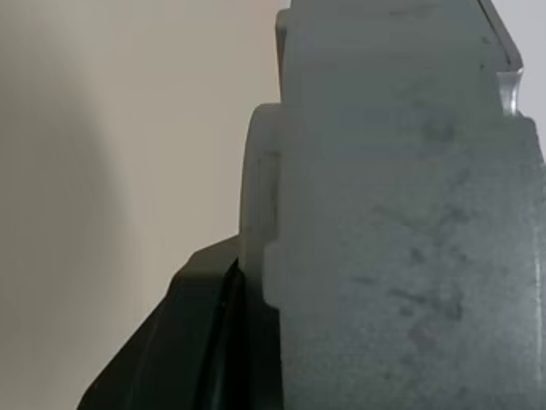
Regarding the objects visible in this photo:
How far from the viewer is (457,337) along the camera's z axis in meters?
0.063

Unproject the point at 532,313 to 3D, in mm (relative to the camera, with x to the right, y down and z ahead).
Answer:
(27, 11, 64)

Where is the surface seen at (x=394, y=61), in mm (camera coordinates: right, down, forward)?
(15, -18, 78)

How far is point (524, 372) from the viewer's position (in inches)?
2.48

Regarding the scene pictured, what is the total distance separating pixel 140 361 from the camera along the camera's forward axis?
68 millimetres

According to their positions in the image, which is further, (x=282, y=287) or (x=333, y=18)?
(x=333, y=18)

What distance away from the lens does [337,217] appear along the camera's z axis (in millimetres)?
67

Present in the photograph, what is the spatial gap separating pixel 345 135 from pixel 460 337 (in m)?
0.025

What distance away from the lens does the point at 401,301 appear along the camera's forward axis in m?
0.064

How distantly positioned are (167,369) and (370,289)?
2.2cm

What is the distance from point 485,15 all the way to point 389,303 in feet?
0.157

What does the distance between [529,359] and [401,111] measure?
3.1 centimetres

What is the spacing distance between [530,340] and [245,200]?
3.7cm

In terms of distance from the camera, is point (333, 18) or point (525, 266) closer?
point (525, 266)

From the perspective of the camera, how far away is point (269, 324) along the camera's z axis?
0.245 feet

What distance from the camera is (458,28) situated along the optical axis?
8.4 cm

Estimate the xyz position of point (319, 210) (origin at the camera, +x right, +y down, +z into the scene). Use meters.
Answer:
(0.005, 0.001, 0.068)

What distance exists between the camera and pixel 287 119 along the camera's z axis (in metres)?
0.073

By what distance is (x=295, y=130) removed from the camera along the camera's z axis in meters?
0.073
